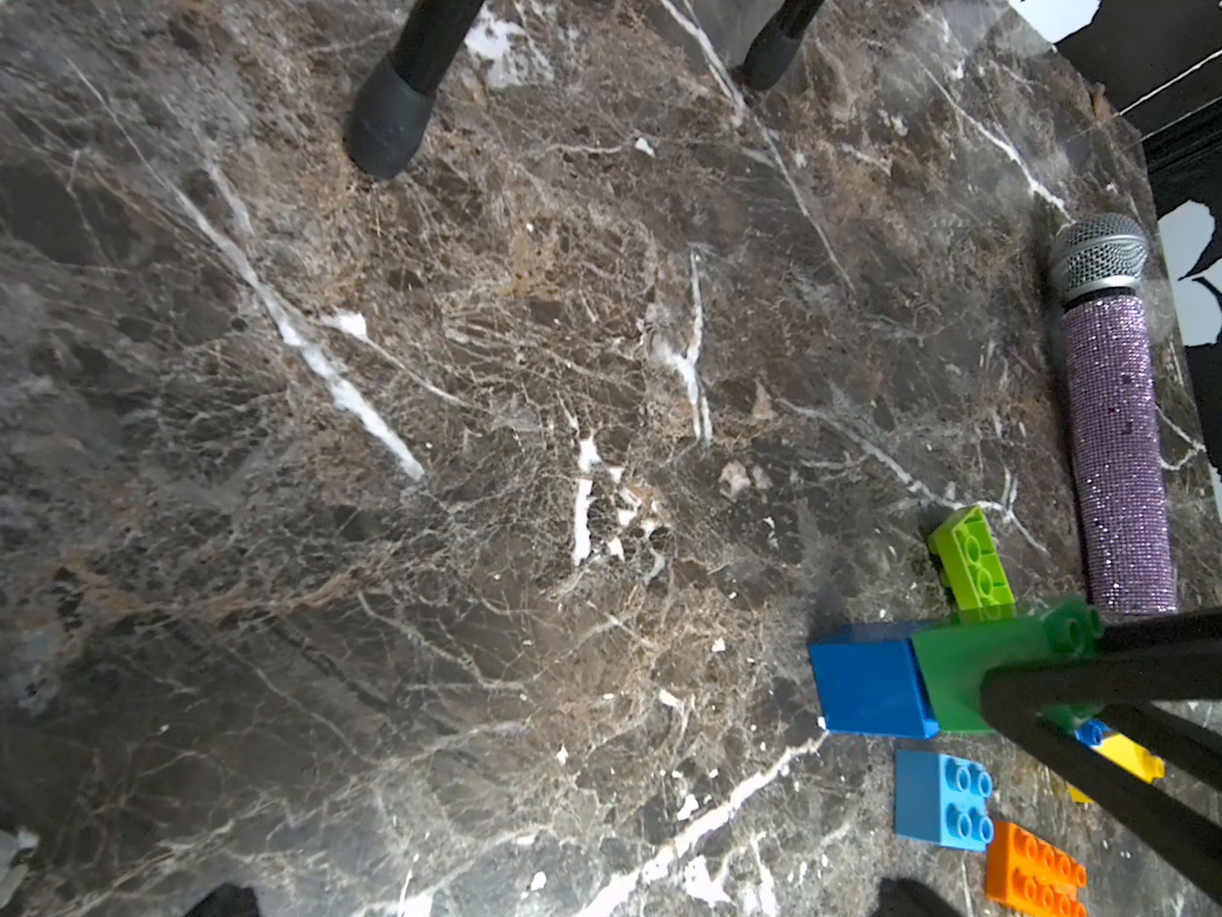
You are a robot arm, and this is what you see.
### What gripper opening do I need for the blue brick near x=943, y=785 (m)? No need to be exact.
About 0.04 metres across.

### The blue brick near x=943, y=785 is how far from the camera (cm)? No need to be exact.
The camera is 25 centimetres from the blue brick near x=943, y=785.

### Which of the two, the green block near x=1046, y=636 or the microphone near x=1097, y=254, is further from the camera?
The microphone sits farther back.

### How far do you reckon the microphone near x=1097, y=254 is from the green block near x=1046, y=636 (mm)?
Around 348 millimetres.

